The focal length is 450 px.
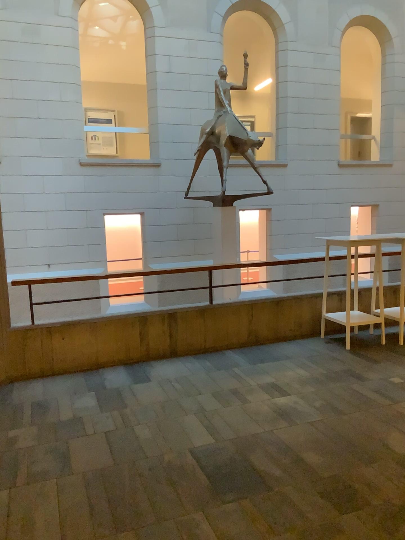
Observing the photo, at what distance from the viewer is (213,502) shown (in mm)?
2352

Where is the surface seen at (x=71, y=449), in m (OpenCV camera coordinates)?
(-0.85, 1.21, 2.92)

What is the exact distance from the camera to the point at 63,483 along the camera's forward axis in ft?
8.39

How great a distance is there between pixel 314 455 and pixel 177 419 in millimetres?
1020

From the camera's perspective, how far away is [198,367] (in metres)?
4.41

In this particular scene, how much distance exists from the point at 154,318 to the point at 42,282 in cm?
118

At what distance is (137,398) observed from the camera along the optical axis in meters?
3.67

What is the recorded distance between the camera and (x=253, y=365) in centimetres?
440

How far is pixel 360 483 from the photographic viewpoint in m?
2.48

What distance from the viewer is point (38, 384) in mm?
4062

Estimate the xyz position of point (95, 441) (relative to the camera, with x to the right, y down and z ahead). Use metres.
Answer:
(-0.72, 1.19, 3.02)

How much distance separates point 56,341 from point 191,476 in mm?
2254

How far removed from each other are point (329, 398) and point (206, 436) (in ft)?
3.68

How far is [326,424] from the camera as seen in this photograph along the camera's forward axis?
316cm

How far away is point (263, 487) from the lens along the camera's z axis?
8.11 ft

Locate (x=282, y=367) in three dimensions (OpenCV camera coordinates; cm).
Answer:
(78, 99, 430)

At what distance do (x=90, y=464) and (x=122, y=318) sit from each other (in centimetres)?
196
